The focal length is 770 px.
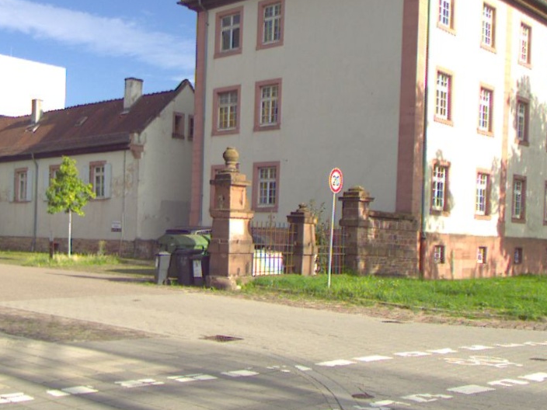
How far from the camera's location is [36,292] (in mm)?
16645

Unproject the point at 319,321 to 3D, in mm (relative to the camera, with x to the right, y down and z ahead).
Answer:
(743, 1896, 13371)

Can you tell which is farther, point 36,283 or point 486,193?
point 486,193

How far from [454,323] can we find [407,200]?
553 inches

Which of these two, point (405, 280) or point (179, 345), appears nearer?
point (179, 345)

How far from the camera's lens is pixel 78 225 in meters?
40.2

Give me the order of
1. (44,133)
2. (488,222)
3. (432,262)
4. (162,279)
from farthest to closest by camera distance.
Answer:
(44,133)
(488,222)
(432,262)
(162,279)

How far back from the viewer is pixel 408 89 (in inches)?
1143

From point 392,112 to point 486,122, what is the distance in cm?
611

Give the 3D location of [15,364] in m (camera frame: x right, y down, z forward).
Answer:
(-2.69, 1.61, 7.72)

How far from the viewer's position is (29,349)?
873 centimetres

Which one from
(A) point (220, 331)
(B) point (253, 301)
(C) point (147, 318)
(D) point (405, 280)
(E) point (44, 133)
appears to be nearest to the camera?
(A) point (220, 331)

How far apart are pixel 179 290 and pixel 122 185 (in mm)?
19884

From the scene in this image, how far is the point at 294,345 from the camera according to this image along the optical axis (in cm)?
1042

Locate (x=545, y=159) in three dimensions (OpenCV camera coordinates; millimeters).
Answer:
(12111, -1929, 38395)

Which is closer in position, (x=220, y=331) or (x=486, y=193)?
(x=220, y=331)

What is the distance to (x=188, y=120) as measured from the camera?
4018 centimetres

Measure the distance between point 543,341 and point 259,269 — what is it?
36.7 feet

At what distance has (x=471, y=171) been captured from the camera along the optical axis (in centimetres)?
3217

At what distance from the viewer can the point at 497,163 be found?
112 feet

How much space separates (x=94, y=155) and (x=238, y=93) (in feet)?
32.2

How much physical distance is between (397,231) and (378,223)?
133 cm

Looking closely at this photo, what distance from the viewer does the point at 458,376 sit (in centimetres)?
875
